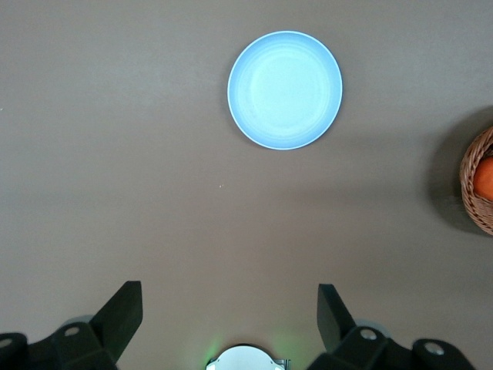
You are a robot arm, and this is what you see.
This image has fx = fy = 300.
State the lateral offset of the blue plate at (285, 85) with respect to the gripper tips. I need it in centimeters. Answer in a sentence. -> In the left-right direction, the blue plate at (285, 85) is displaced from the claw by 7.5 cm right.
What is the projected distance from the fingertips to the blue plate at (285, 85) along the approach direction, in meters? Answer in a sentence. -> Along the tool axis, the blue plate at (285, 85) sits beyond the tool tip by 0.389 m.
